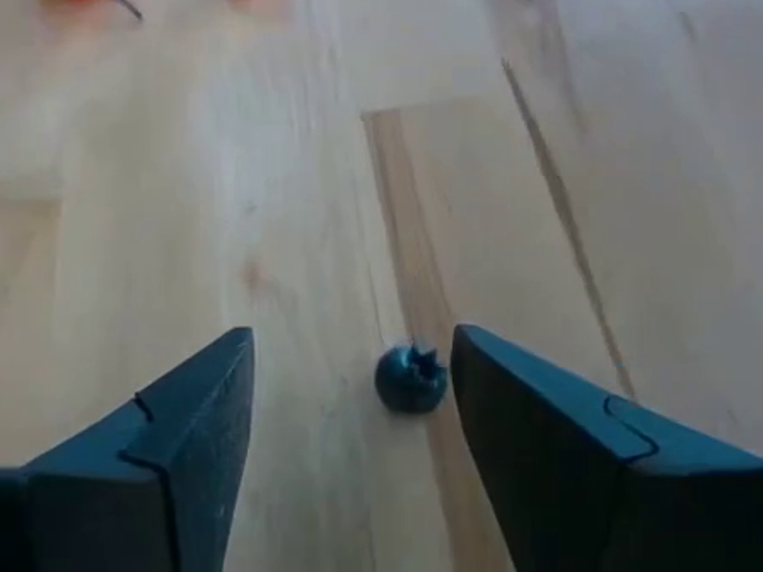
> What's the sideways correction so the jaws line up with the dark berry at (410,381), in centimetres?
1.1 cm to the right
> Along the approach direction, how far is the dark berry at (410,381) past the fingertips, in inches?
0.3 in
